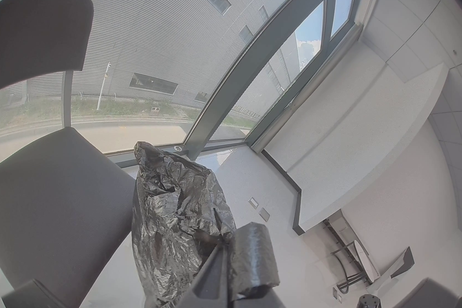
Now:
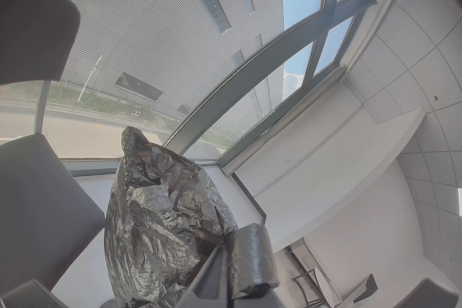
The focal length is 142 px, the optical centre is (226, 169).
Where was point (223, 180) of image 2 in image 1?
[252, 159]
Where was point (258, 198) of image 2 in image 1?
[292, 172]
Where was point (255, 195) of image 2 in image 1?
[288, 170]
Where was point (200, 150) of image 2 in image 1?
[225, 132]
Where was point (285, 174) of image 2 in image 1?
[316, 144]
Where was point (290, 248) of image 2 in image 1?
[327, 221]
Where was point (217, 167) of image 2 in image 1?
[246, 146]
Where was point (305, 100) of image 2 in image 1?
[327, 64]
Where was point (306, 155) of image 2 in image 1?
[337, 122]
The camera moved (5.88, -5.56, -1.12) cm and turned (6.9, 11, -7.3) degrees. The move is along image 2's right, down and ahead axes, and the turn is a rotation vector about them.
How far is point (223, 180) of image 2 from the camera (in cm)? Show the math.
Same point in image 1: (252, 159)
Lens distortion: small
Without the rotation = (252, 159) rotated by (-6.9, -11, 7.3) degrees = (224, 178)
Shift in y = 178 - 180 = -2 px, too small to triangulate
Depth: about 238.0 cm
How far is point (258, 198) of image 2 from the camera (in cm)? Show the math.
Same point in image 1: (292, 172)
Lens distortion: small
Without the rotation = (292, 172) rotated by (-6.9, -11, 7.3) degrees = (260, 195)
Shift in y = 195 - 198 = -3 px, too small to triangulate
Depth: about 273.8 cm
